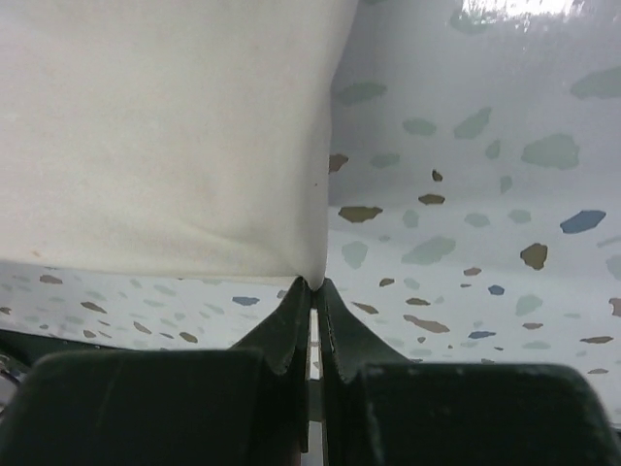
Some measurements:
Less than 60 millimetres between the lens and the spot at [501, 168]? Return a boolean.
false
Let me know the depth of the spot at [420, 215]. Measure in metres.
about 0.165 metres
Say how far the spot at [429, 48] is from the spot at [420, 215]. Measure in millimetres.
about 71 millimetres
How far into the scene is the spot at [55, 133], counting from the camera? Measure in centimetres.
about 14.9 centimetres
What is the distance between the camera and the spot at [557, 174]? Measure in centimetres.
about 13.8 centimetres
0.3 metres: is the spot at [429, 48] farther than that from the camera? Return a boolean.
false
